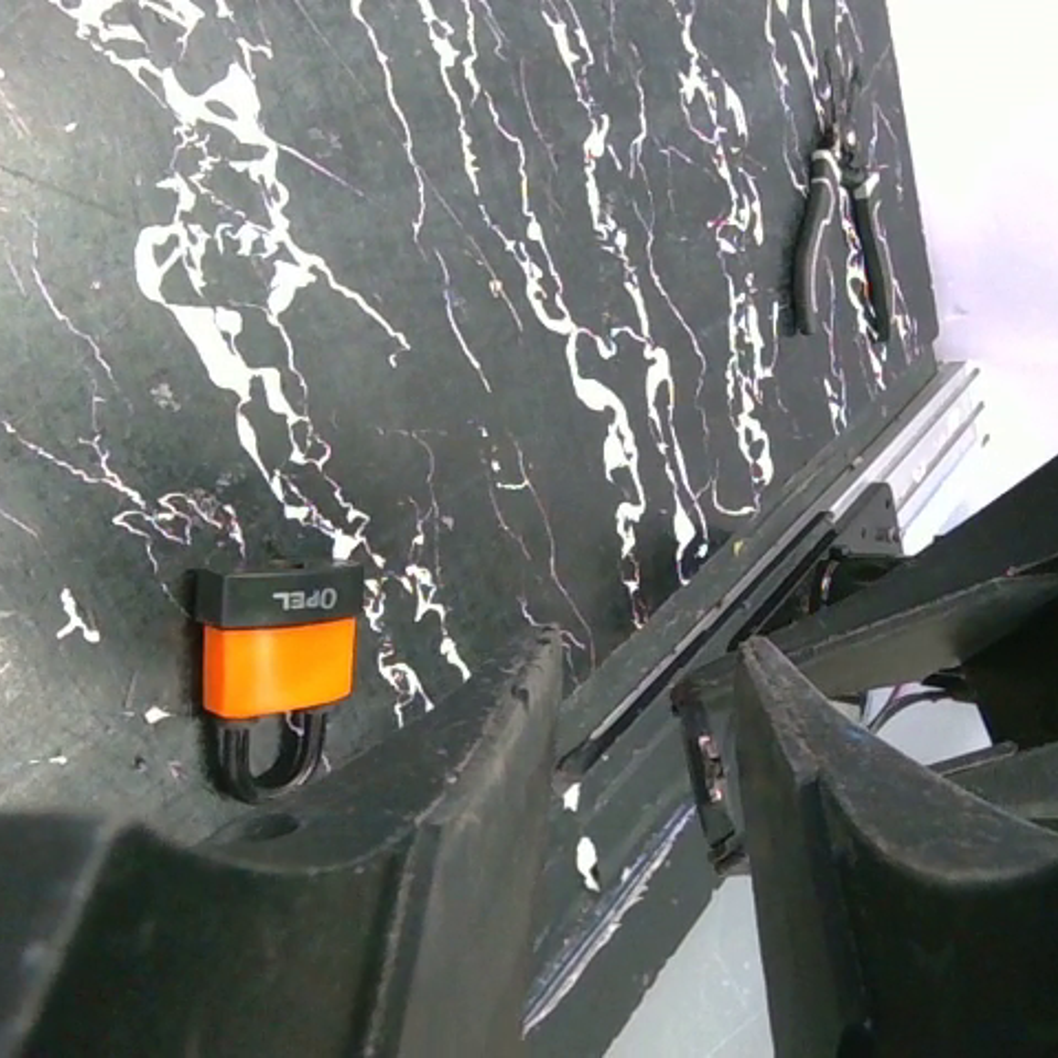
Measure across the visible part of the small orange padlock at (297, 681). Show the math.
Actual size ≈ 4.1 cm
Edges: (204, 688), (352, 677)
Apparent size = √((352 - 204)² + (688 - 677)²) = 148 px
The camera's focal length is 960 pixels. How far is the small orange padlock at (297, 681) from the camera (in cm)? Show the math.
Distance from the camera = focal length · actual size / apparent size = 960 · 4.1 / 148 = 26.6 cm
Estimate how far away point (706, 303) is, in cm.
46.6
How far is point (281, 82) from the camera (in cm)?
28.3
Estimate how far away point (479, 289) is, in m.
0.349
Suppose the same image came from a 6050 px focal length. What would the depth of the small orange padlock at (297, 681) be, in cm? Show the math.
Distance from the camera = focal length · actual size / apparent size = 6050 · 4.1 / 148 = 167.6 cm
